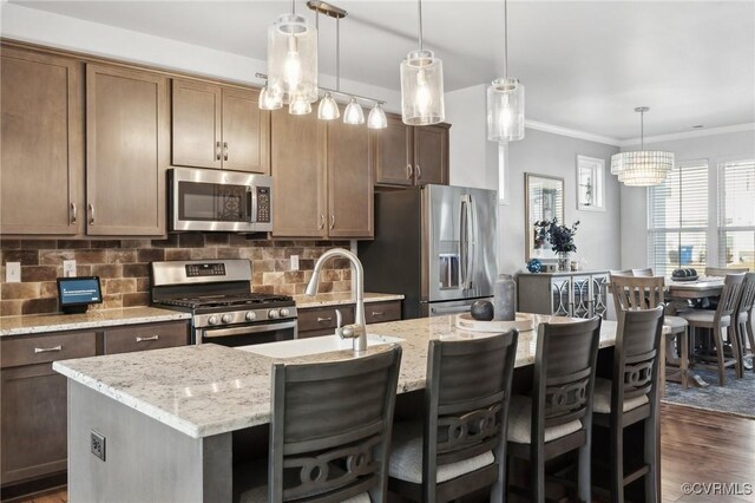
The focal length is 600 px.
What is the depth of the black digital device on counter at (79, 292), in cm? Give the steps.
Endpoints: (57, 295), (102, 295)
Real size ≈ 26.0 cm
Apparent size = 102 − 57 = 45 px
Distance from the camera = focal length × real size / apparent size = 600 × 26.0 / 45 = 346.7 cm
